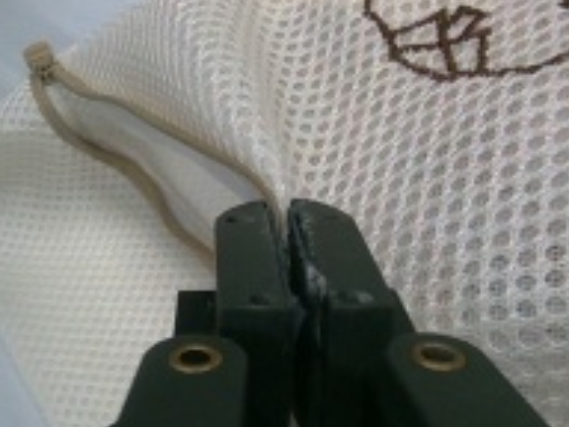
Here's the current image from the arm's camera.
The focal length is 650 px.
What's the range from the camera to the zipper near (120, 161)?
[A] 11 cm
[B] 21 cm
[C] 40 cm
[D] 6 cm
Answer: B
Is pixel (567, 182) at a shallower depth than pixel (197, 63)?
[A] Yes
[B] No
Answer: A
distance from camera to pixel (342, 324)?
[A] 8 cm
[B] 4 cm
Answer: A
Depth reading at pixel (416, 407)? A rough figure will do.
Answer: 6 cm
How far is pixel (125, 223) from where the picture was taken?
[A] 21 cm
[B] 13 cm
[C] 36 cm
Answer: A
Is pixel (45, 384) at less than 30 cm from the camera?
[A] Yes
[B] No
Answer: A
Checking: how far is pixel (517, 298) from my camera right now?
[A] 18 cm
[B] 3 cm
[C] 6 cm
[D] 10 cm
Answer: D
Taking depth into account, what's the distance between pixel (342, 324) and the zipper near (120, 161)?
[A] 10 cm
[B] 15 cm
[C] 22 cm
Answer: B
